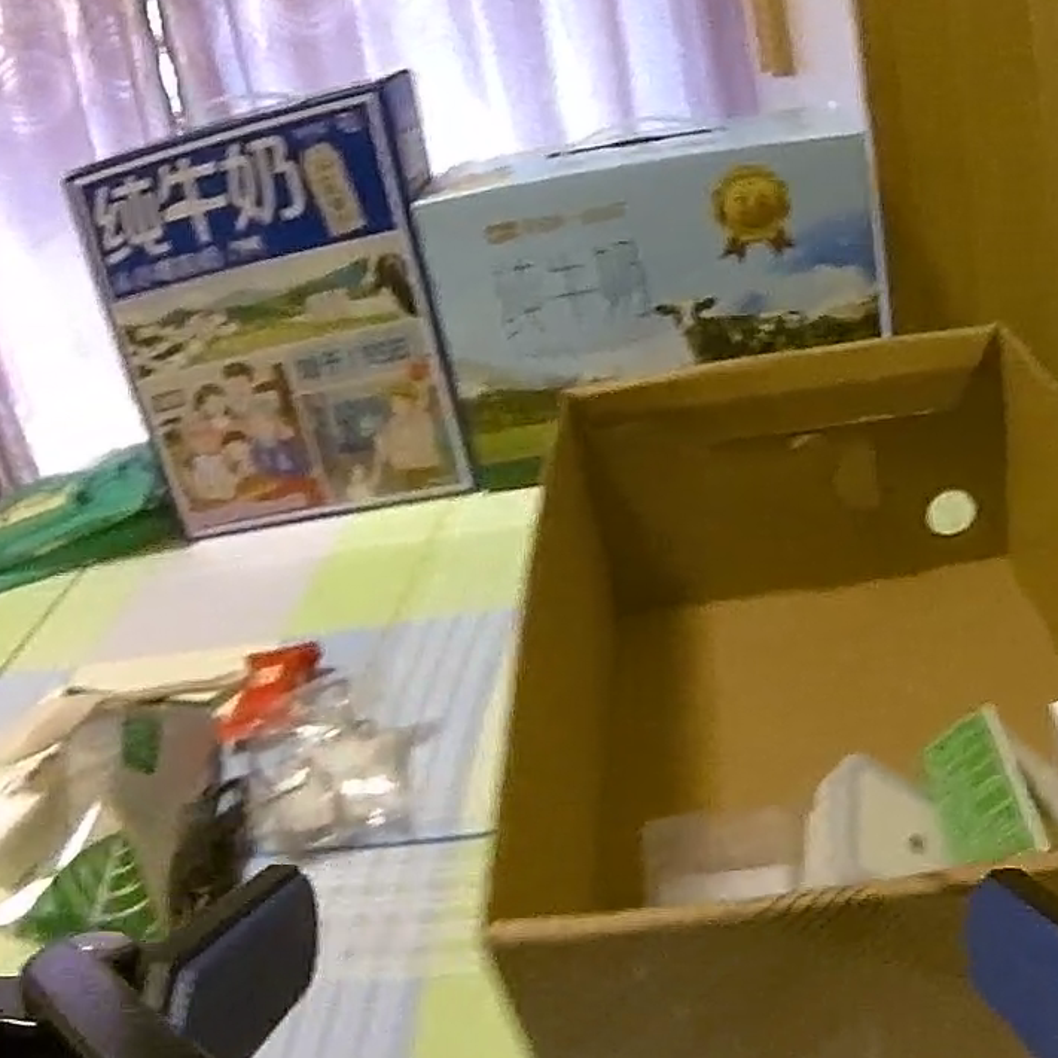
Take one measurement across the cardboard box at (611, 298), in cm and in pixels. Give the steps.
Real span ≈ 27.3 cm
Edge pixels: (446, 339), (878, 233)
Span in pixels = √((878 - 446)² + (339 - 233)²) = 445 px
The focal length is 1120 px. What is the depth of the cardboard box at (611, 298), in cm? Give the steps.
Distance from the camera = focal length × real span / span in pixels = 1120 × 27.3 / 445 = 68.7 cm
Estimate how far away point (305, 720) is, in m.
0.505
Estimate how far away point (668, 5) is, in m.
1.364
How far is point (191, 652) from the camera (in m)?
0.633
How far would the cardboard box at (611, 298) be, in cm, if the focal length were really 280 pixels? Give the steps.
Distance from the camera = focal length × real span / span in pixels = 280 × 27.3 / 445 = 17.2 cm
